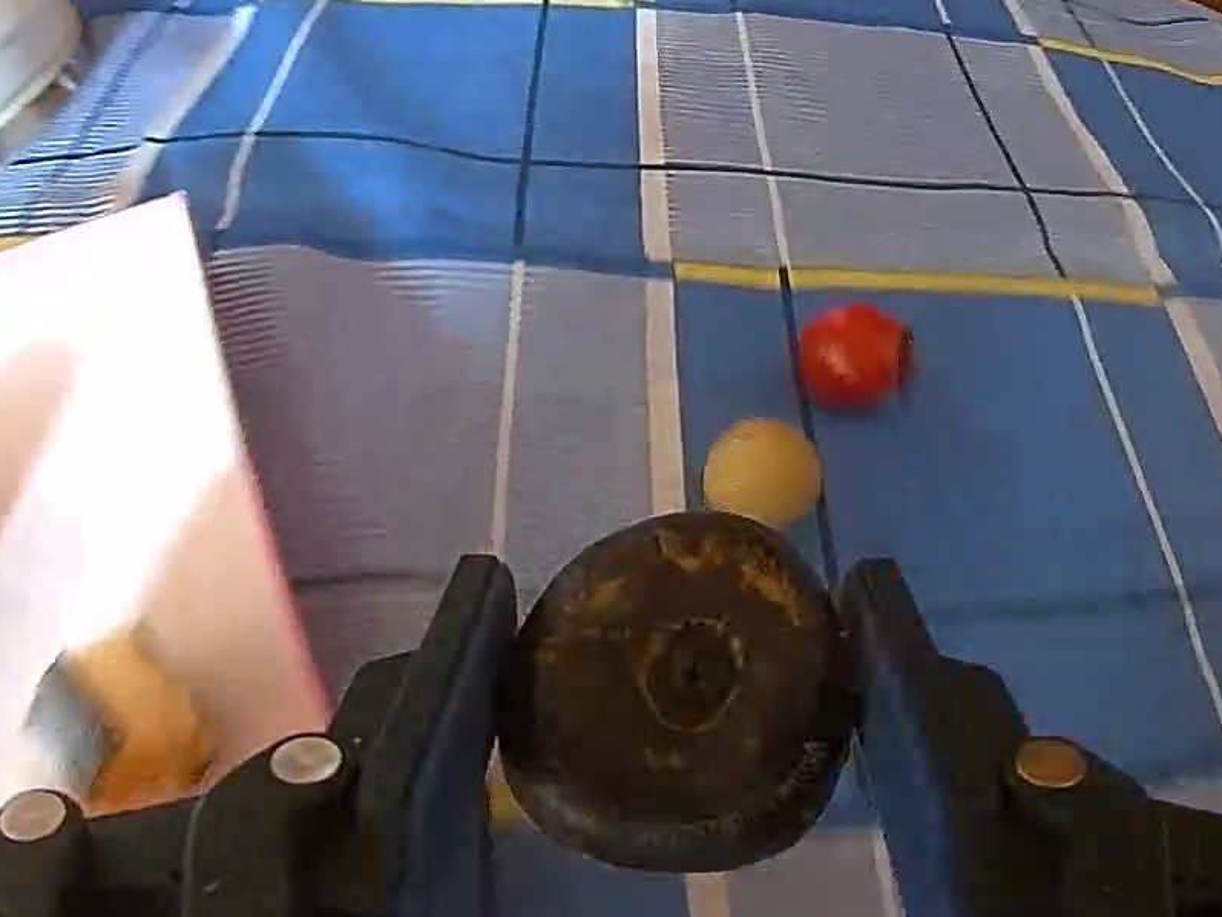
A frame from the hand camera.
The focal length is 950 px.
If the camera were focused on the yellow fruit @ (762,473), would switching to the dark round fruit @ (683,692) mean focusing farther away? no
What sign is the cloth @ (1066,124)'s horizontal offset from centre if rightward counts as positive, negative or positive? positive
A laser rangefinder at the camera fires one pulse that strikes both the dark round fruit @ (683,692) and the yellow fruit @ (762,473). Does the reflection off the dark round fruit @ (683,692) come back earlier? yes
